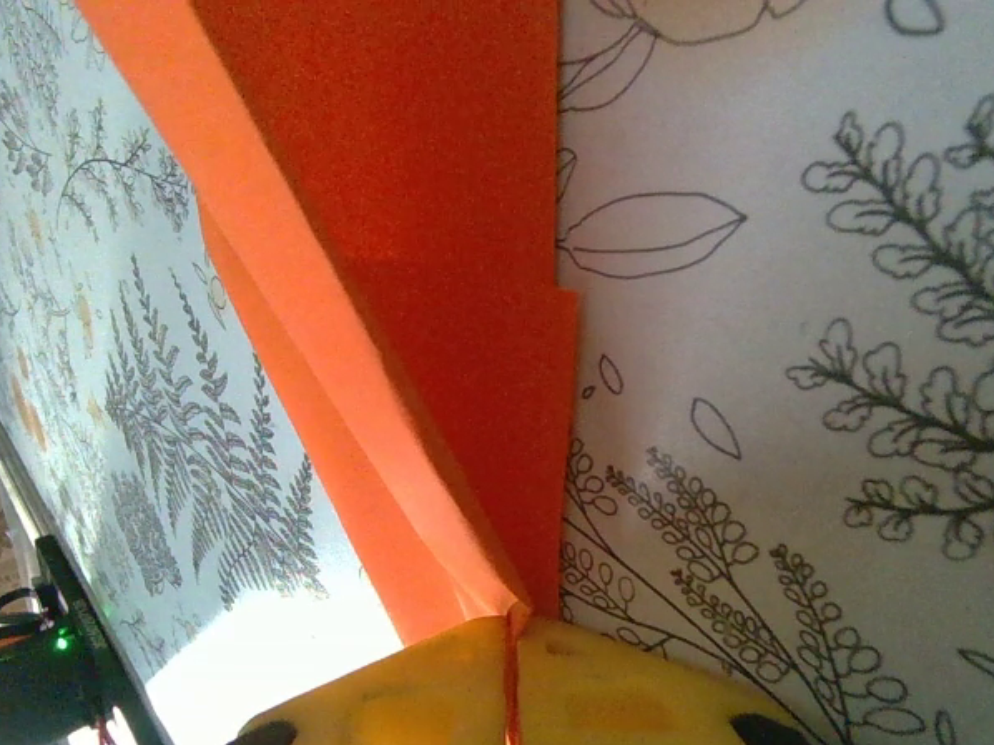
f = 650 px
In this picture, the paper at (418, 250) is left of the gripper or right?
left

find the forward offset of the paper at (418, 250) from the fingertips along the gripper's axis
8 millimeters

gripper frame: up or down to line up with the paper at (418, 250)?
up

